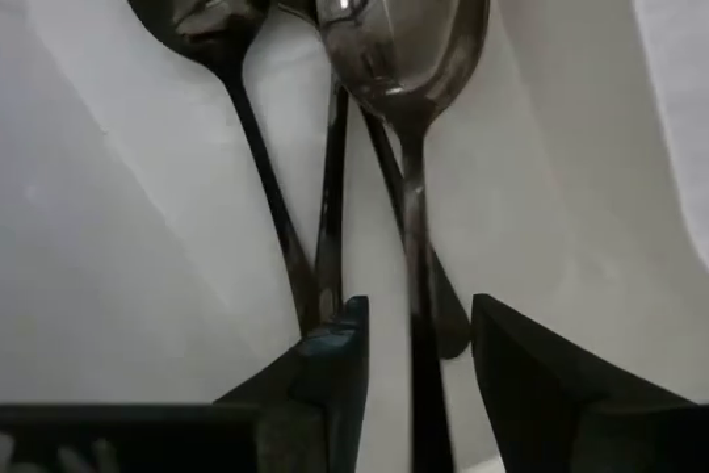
The thin dark utensil located at (208, 28): how far in front of the fingers, along the direction the hand points? [cm] Use a full sentence.
Ignoring sideways offset, the thin dark utensil located at (208, 28) is ahead of the fingertips along the gripper's axis by 3 cm.

Is the gripper's aim off the thin dark utensil located at (208, 28) by no more than 4 cm? (yes/no)
No

